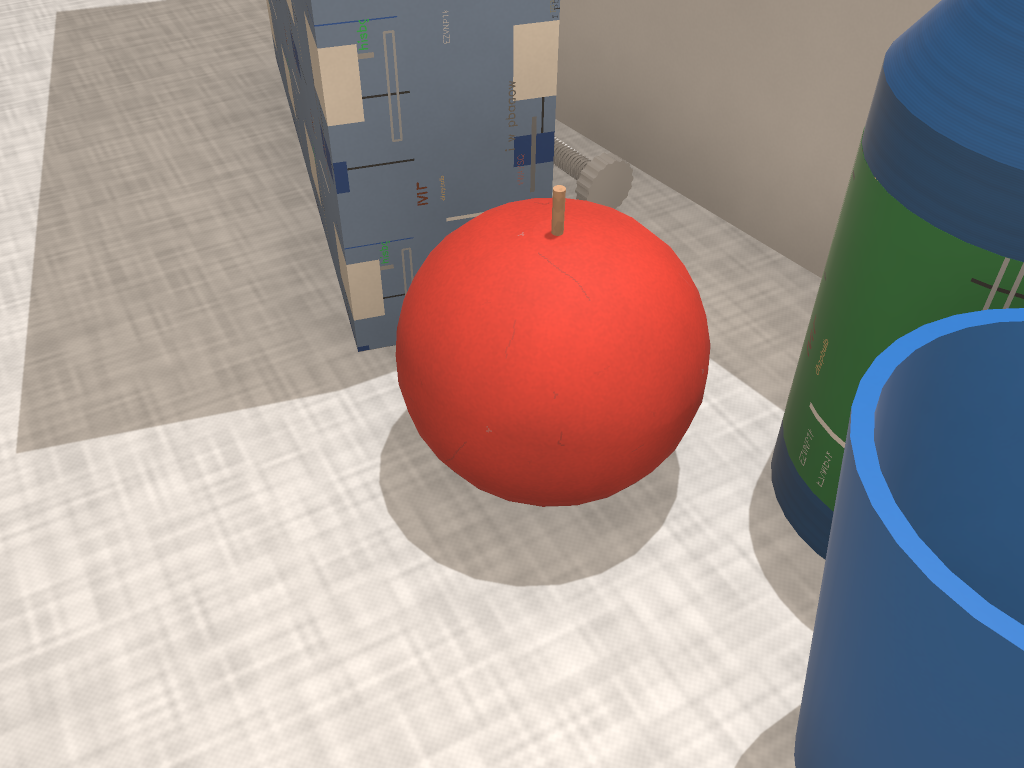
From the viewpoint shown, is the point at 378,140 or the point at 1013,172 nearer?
the point at 1013,172

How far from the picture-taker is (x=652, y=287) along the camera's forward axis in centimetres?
19.2

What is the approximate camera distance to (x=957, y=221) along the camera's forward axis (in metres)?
0.154

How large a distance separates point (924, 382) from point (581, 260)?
0.070 metres

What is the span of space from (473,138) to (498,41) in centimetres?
2.4

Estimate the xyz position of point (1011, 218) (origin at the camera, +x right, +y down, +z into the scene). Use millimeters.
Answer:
(76, -25, 148)

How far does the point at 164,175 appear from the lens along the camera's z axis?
33.0cm

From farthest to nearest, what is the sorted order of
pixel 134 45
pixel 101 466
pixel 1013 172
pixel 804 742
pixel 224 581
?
pixel 134 45 → pixel 101 466 → pixel 224 581 → pixel 804 742 → pixel 1013 172

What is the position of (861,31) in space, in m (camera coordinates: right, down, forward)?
(0.088, -0.089, 0.245)

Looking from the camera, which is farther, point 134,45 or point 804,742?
point 134,45

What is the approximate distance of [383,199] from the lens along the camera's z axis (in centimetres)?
23.5

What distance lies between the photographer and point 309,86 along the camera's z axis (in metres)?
0.248

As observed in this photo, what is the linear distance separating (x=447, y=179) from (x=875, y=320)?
108 mm

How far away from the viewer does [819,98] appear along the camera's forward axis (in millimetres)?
264

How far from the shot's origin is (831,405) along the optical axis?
0.643 ft

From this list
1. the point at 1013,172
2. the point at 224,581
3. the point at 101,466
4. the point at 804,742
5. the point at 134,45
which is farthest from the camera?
the point at 134,45

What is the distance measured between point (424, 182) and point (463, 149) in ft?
0.040

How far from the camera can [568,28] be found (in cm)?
33.3

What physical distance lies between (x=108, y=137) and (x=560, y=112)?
0.532 ft

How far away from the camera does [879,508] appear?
118mm

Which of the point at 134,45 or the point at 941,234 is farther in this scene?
the point at 134,45

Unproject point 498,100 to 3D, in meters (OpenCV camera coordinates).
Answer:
(-0.003, -0.066, 0.226)
